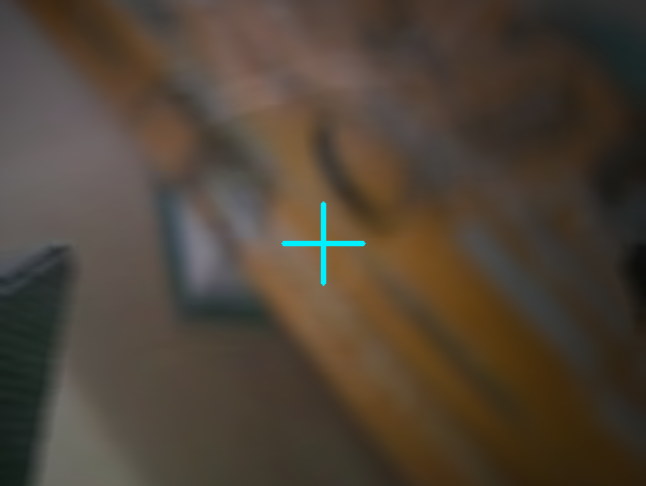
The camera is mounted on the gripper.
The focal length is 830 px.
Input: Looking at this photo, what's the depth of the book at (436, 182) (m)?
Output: 0.190 m
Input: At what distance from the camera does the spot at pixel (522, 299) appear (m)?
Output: 0.176 m
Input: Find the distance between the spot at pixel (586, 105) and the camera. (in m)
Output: 0.244 m
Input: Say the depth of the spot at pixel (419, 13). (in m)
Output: 0.241 m
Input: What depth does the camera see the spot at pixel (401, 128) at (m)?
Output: 0.198 m
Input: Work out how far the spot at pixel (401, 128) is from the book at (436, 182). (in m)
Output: 0.018 m
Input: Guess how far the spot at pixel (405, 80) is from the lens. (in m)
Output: 0.213 m
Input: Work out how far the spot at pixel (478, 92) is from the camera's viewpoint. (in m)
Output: 0.225 m
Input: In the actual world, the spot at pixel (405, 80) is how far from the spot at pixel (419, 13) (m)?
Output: 0.038 m
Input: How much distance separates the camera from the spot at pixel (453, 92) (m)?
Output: 0.220 m
